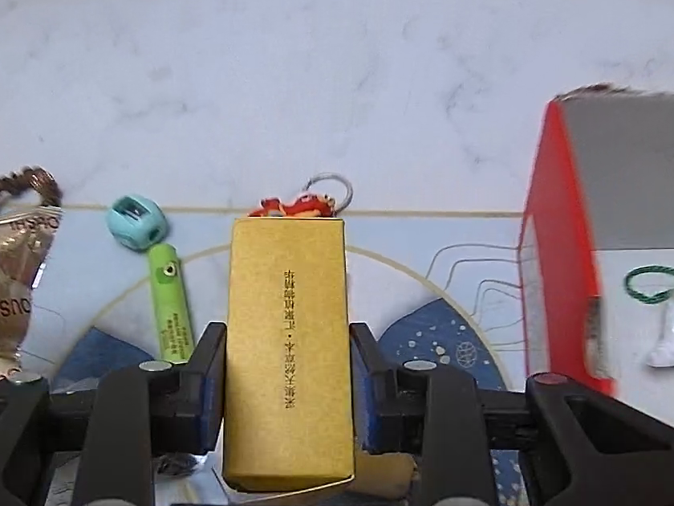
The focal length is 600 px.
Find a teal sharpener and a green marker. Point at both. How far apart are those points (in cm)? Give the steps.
Teal sharpener: pixel (136, 222), depth ≈ 34.0 cm
Green marker: pixel (172, 310), depth ≈ 30.4 cm
Difference in the image plane ≈ 5.2 cm
Depth difference = 34.0 - 30.4 = 3.6 cm
Distance = sqrt(difference in the image plane^2 + depth difference^2) = sqrt(5.2^2 + 3.6^2) = 6.3 cm
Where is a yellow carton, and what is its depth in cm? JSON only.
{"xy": [289, 350], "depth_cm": 12.6}
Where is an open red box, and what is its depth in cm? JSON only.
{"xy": [558, 238], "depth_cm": 21.7}
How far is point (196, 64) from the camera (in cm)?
45.9
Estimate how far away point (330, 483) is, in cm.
11.2
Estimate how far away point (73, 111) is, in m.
0.449
